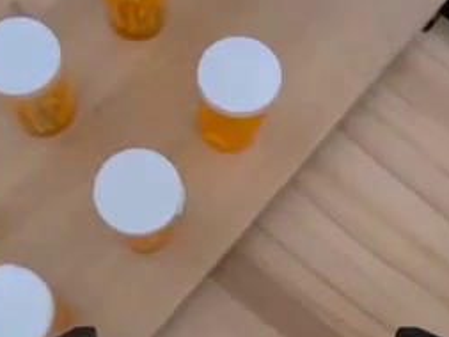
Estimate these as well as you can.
required jaw opening for the white cap located at (240, 66)	4.5 cm
camera range to the white cap located at (240, 66)	31.2 cm
